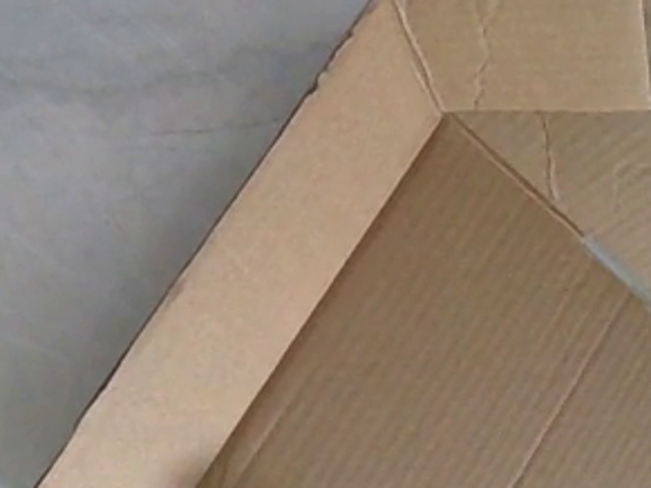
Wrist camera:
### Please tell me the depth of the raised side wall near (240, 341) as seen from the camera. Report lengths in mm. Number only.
208

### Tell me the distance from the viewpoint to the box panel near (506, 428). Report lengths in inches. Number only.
9.5

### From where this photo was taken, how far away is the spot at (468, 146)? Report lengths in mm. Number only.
240

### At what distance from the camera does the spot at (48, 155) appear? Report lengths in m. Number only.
0.202

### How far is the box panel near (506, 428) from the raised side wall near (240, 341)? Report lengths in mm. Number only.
83

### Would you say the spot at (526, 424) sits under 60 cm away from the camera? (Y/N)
Y

